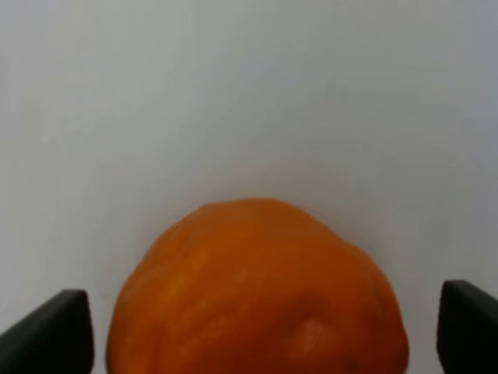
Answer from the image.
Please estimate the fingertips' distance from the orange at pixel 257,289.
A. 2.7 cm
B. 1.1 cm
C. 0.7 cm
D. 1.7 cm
A
